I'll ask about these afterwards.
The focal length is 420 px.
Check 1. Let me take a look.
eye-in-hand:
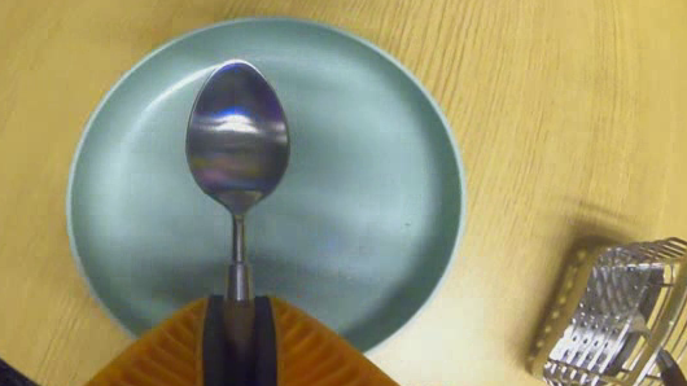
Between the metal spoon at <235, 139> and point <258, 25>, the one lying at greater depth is point <258, 25>.
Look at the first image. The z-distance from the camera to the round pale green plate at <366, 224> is 221 millimeters.
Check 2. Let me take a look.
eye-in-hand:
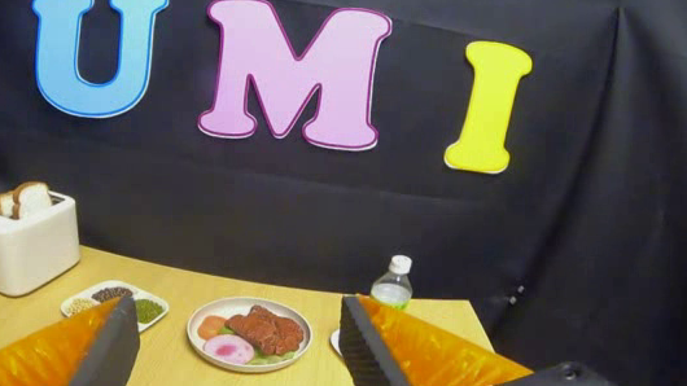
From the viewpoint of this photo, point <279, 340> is 630 millimeters away.
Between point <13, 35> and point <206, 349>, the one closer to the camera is point <206, 349>.
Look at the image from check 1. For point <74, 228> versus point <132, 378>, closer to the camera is point <132, 378>.
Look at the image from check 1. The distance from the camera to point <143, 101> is 209 millimeters.
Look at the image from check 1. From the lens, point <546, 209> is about 237 millimeters away.
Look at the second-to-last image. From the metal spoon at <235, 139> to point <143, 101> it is 92 millimeters.
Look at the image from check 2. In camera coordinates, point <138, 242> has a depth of 903 millimeters.
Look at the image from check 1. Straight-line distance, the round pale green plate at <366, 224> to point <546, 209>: 113 millimeters.
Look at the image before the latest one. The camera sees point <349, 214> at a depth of 222 millimeters.
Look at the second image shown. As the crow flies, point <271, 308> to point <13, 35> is 913 millimeters.
